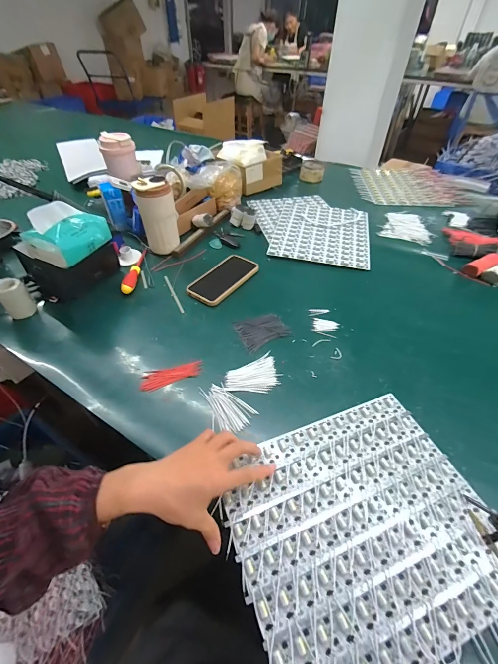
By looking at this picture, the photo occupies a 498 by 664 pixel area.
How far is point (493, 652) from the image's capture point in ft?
0.905

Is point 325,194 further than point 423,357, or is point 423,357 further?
point 325,194

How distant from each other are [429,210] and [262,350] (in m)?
0.765

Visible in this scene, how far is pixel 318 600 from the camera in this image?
29.8 centimetres

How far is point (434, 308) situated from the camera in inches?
23.96

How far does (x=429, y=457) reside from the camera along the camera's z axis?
398mm

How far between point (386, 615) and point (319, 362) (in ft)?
1.034

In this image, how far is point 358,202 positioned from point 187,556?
99.4 centimetres

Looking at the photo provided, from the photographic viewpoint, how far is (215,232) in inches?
31.33

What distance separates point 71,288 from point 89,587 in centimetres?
54.3

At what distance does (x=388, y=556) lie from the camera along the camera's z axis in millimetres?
322

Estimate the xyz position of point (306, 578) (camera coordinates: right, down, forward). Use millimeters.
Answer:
(59, 254, 309)

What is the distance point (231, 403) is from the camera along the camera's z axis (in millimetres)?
456

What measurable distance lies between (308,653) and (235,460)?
0.613ft

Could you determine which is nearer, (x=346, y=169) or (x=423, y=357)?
(x=423, y=357)

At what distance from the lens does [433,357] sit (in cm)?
52.4

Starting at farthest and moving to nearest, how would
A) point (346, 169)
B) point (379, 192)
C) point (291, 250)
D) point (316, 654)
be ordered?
point (346, 169) → point (379, 192) → point (291, 250) → point (316, 654)

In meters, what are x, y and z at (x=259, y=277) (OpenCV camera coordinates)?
(0.024, -0.124, 0.679)

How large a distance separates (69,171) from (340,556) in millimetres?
1318

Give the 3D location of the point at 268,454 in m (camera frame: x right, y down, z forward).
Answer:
(0.025, 0.162, 0.399)

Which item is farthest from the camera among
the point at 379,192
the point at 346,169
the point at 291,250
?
the point at 346,169

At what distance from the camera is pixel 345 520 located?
34.4 cm

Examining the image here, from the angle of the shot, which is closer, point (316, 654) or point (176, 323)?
point (316, 654)
